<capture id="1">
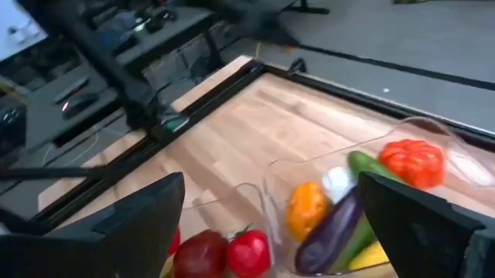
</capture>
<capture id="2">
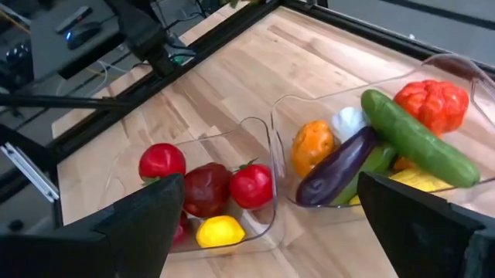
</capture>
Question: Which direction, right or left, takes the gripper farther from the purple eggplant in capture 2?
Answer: left

